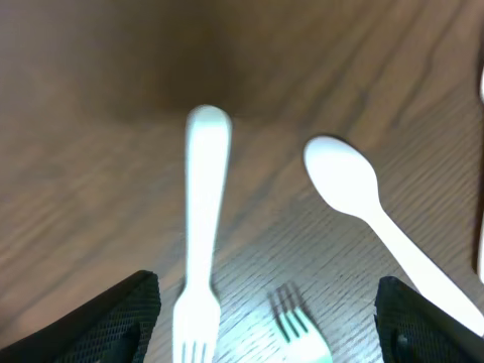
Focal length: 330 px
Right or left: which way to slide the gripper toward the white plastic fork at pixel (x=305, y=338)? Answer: Should be right.
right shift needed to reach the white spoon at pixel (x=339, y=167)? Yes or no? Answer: Yes.
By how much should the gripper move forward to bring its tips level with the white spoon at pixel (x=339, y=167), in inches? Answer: About 4.2 inches.
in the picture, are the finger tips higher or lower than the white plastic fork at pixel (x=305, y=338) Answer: The finger tips are higher in the picture.
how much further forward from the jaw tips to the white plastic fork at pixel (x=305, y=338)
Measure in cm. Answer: Approx. 7.0 centimeters.
